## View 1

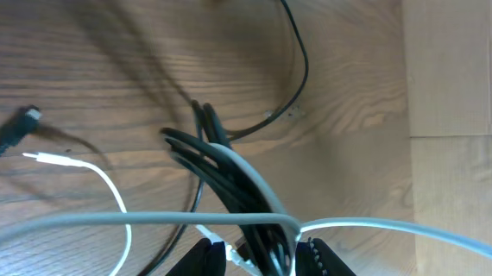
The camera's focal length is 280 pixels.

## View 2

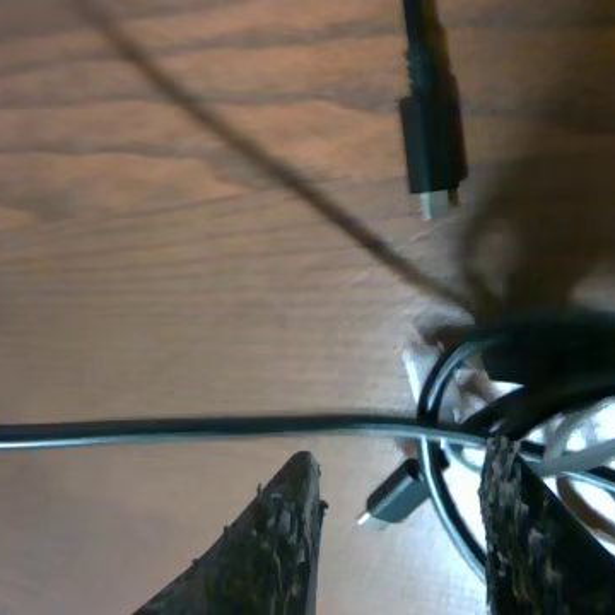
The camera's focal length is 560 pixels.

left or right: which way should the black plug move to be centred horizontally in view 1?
right

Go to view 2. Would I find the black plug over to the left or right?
right

